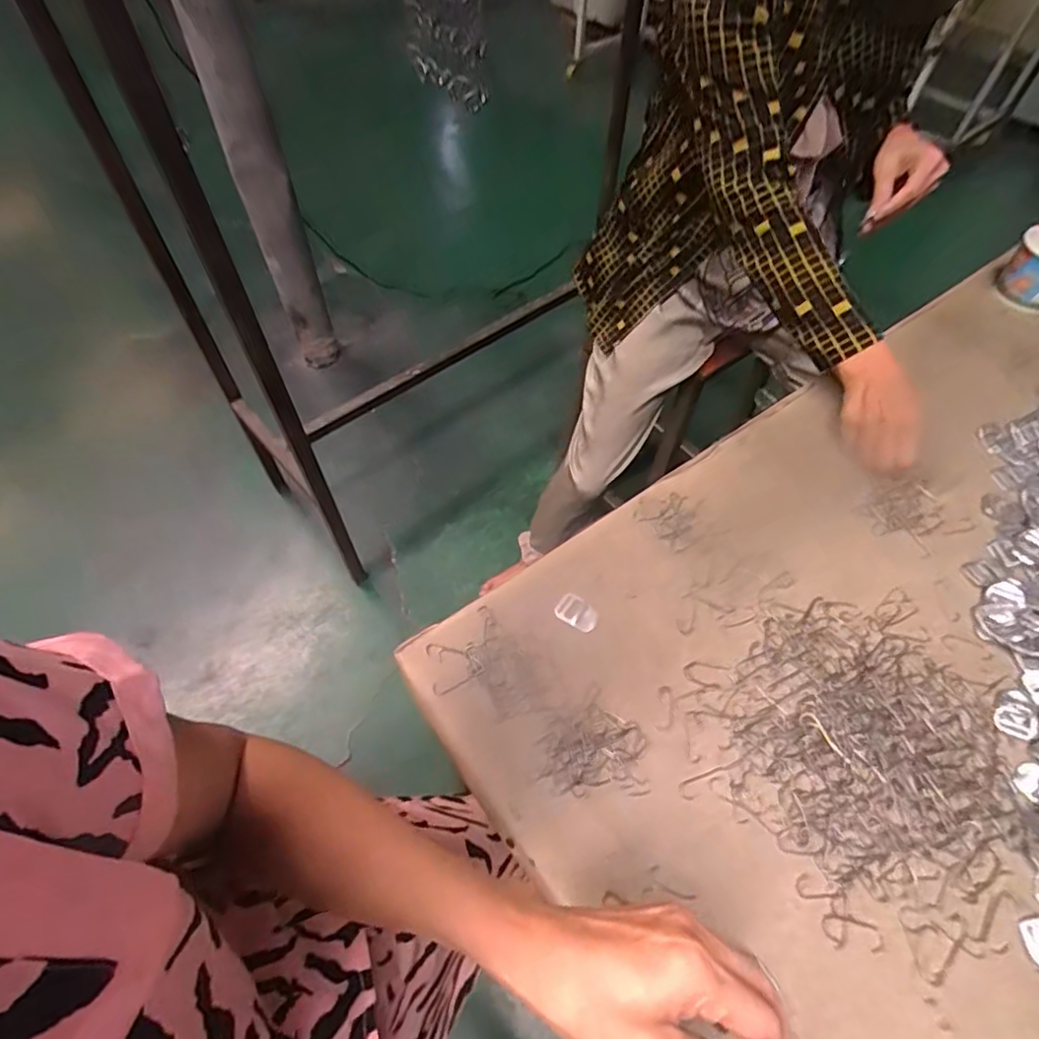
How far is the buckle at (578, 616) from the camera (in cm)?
52.6
